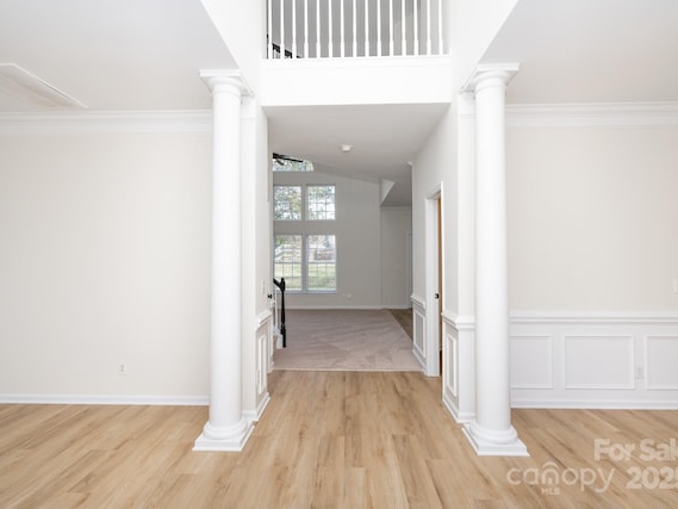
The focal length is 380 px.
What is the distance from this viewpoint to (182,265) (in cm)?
360

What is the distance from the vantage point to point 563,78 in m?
2.93

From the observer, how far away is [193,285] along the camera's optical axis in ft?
11.8

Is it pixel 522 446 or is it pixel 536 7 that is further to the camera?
pixel 522 446

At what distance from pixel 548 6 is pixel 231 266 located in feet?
8.24

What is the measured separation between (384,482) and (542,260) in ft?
7.84

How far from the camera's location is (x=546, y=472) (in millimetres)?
2431

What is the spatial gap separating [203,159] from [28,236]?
1.85 m

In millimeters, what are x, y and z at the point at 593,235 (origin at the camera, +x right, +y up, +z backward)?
(2327, 173, -3499)

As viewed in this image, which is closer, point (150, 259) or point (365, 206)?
point (150, 259)

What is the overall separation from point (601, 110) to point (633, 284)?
63.2 inches

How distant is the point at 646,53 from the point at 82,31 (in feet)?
11.8

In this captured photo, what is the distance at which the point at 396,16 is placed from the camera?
6.27 meters

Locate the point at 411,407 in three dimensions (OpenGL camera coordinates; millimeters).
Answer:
(660, -1391, -3476)

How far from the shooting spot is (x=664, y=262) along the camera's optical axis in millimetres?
3473

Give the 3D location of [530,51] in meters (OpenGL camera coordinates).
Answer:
(1.27, 1.34, -2.53)

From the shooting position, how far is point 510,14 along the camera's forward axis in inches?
84.2

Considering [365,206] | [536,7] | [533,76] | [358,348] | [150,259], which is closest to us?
[536,7]

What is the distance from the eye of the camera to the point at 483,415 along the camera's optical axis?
9.13 ft

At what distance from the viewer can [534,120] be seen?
3512 mm

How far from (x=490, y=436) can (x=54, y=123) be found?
4.67 m

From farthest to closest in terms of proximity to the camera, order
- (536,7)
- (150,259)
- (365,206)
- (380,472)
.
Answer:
(365,206)
(150,259)
(380,472)
(536,7)

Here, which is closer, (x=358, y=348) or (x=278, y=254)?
(x=358, y=348)
